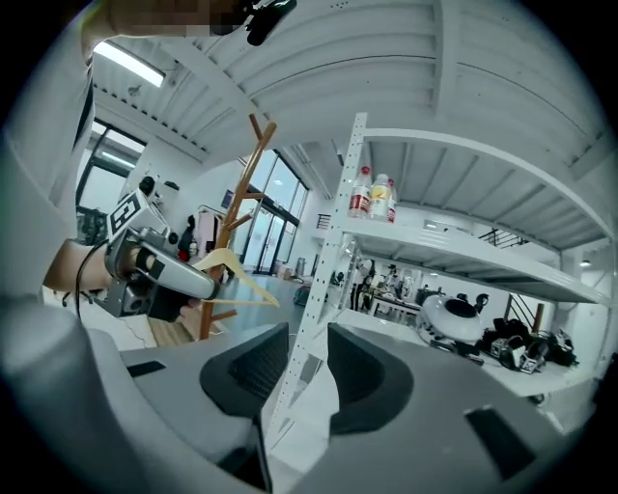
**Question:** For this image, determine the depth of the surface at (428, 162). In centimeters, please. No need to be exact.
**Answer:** 49 cm.

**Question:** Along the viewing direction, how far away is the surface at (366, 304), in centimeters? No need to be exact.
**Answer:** 285 cm.

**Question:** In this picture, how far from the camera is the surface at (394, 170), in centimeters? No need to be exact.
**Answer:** 63 cm.

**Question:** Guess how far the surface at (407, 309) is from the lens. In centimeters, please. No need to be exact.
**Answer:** 167 cm.

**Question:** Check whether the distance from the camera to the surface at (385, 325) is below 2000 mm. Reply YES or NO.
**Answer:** YES.

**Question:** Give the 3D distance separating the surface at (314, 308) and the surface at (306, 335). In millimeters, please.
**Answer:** 95 mm.

